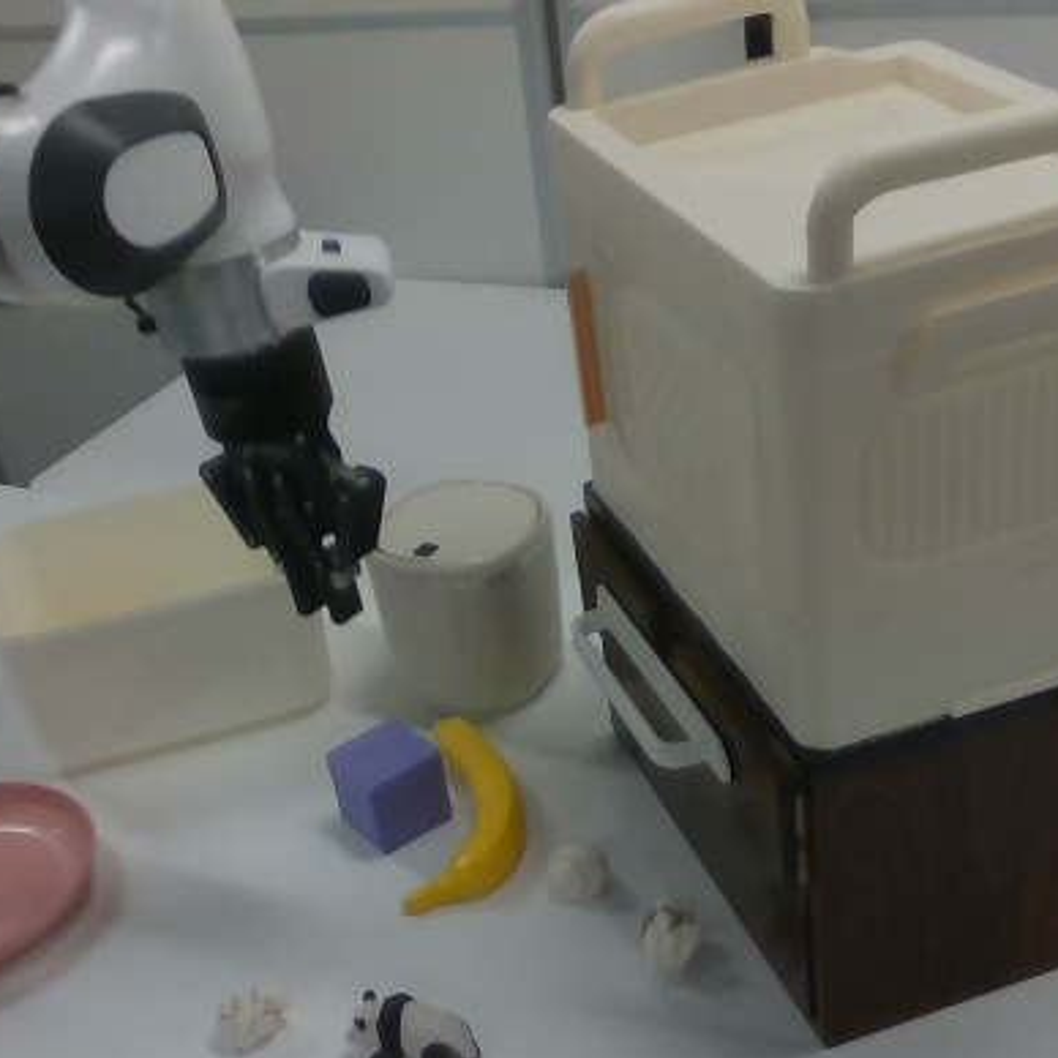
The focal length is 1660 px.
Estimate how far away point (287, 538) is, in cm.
97.6
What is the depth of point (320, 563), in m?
0.95
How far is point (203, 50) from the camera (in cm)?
80.0
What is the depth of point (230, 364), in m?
0.88
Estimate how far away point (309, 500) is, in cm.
92.6
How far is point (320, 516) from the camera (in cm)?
94.4
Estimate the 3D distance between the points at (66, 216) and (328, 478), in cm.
22.2
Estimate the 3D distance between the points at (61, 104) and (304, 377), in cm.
19.6
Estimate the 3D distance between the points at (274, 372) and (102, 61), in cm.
17.8
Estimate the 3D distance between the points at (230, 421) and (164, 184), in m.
0.15
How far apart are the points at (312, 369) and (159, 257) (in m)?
0.14
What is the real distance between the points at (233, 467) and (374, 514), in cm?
10.2
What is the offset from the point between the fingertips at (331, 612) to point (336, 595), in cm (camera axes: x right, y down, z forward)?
0.6, -0.9, -2.6
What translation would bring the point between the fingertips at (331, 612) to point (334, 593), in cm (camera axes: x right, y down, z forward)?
0.5, -1.0, -2.8
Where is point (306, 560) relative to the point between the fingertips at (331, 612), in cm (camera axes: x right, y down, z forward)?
-1.4, -3.1, -0.6
